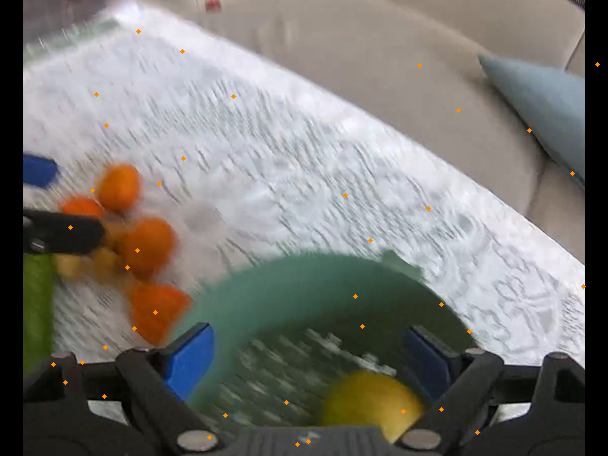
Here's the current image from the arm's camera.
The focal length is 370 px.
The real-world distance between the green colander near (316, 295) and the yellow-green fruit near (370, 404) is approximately 0.08 m.
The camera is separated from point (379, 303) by 0.25 m.
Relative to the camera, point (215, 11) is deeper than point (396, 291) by 0.47 m.
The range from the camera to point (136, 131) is 0.40 m.
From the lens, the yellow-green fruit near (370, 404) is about 0.21 m away.
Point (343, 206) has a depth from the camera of 0.39 m.
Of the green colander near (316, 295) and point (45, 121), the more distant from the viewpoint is point (45, 121).
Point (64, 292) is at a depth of 0.26 m.
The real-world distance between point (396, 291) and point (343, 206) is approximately 0.16 m.
